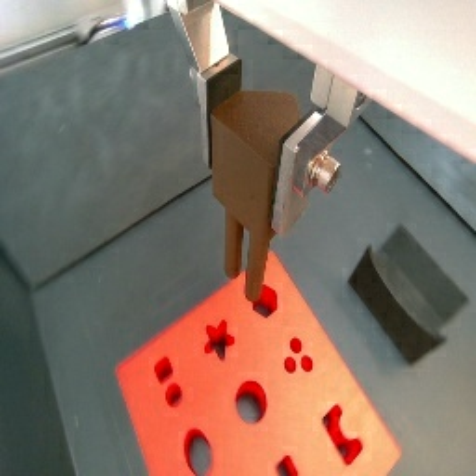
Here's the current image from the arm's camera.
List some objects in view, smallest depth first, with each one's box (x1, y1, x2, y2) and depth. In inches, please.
red board with holes: [117, 255, 400, 476], 13.0 in
dark gray curved block: [350, 227, 467, 363], 17.0 in

